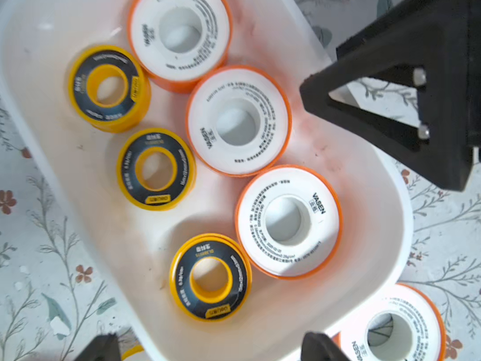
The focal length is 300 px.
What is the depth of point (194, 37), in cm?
21.4
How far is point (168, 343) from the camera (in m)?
0.168
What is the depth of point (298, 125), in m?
0.217
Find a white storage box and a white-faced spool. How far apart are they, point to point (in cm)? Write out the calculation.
White storage box: at (65, 12), depth ≈ 19.4 cm
White-faced spool: at (237, 114), depth ≈ 21.1 cm
Offset in the image plane ≈ 12.6 cm
Depth offset = 21.1 − 19.4 = 1.7 cm
Total distance = √(offset in the image plane² + depth offset²) = √(12.6² + 1.7²) = 12.7 cm
